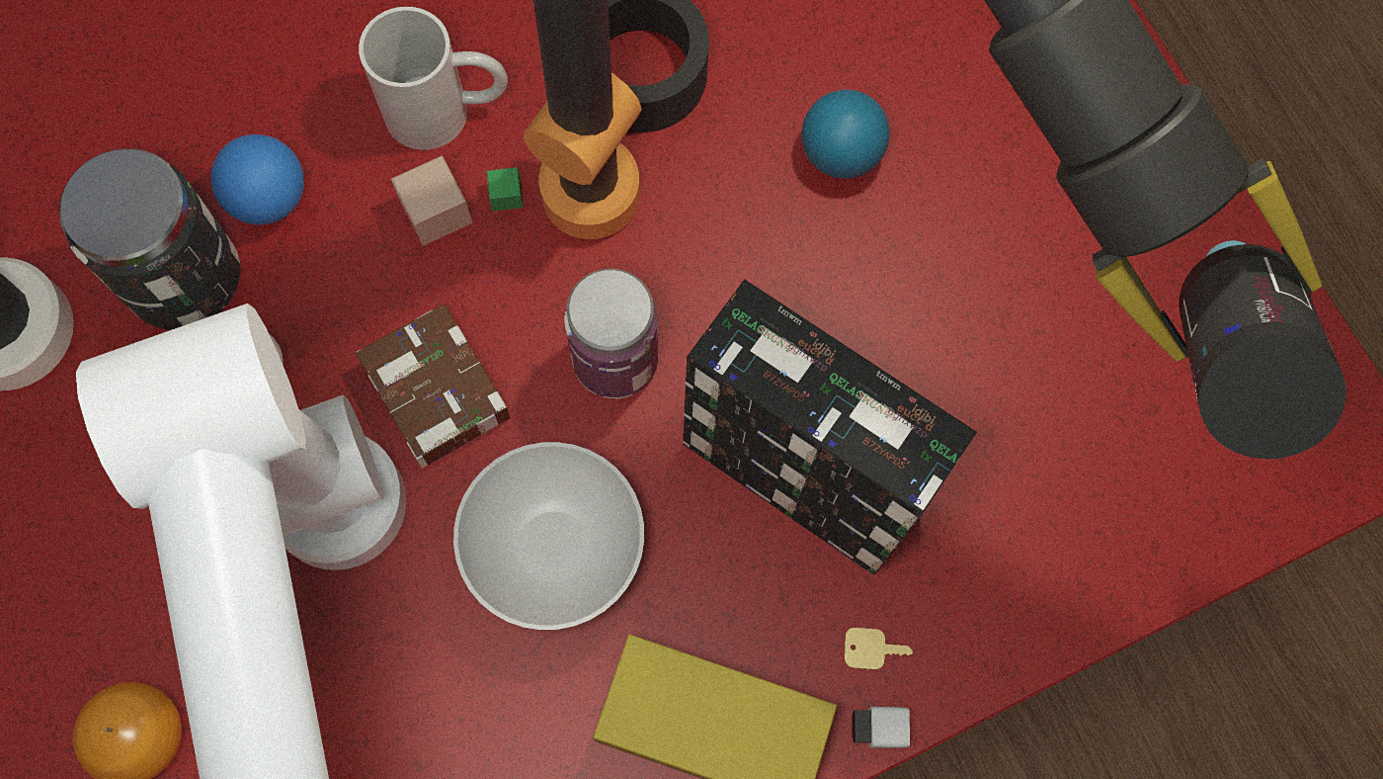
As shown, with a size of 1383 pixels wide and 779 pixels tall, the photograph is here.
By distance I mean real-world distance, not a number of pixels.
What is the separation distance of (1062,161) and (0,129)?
0.832 metres

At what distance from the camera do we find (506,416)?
1060 mm

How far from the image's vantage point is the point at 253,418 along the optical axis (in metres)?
0.650

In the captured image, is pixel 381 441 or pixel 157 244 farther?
pixel 381 441

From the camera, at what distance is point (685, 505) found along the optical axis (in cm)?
105.2

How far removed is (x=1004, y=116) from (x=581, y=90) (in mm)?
391

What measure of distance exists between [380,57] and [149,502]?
52.5 centimetres

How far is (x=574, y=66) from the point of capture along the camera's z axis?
0.891 meters

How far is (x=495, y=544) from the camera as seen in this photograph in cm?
103.1

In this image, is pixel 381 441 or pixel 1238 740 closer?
pixel 381 441

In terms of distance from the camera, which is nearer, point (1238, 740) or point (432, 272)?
point (432, 272)

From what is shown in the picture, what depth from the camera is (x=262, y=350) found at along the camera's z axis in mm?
668

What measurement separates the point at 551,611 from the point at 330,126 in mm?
423

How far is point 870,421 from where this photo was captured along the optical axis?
861 millimetres

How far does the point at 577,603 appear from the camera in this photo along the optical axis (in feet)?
3.330

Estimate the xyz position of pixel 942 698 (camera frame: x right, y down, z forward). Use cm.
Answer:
(17.5, 21.5, 101.5)

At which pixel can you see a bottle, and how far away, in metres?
(1259, 353), 0.667 metres

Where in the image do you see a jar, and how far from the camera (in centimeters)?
[612,333], 97.3 centimeters

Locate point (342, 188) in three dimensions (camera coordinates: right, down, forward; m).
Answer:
(-0.268, -0.154, 1.121)
